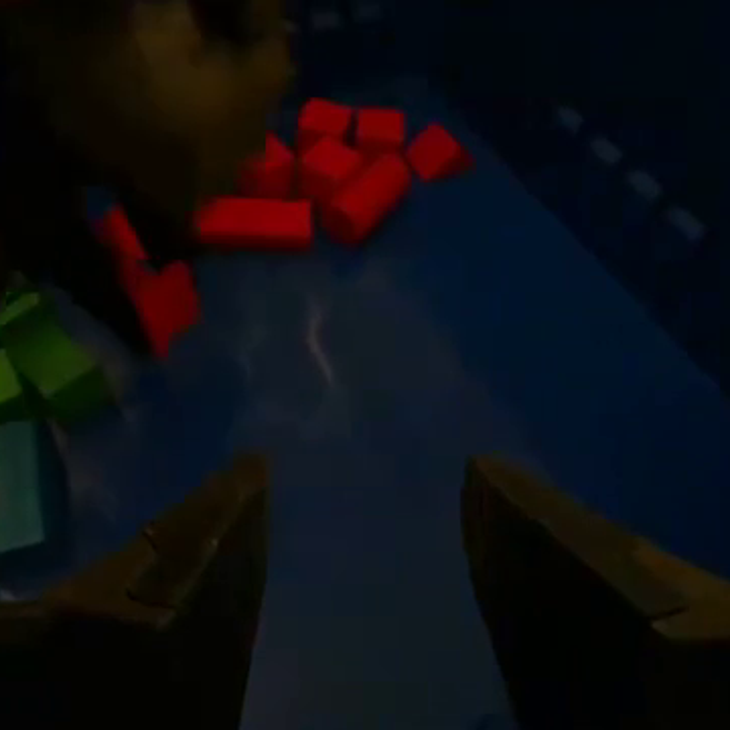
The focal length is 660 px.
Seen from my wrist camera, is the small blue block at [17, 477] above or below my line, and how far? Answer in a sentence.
I'd say 8.8 cm down.
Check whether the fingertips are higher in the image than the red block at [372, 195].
No.
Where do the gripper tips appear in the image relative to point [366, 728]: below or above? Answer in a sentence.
The gripper tips appear above point [366, 728] in the image.
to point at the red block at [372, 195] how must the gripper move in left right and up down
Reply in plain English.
Needs 3.7 cm right and 1.2 cm up to point at the red block at [372, 195].
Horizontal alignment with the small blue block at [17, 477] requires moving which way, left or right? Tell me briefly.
left
